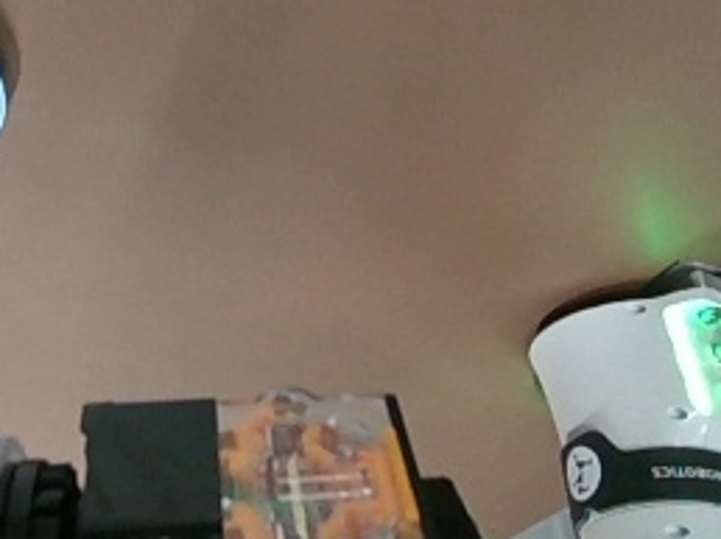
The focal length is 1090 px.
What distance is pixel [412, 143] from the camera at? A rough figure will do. Approx. 66 centimeters
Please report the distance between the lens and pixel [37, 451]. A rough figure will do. Approx. 107 centimeters
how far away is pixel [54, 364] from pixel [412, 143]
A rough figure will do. Approx. 41 centimeters
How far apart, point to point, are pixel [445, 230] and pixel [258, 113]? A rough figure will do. Approx. 18 centimeters
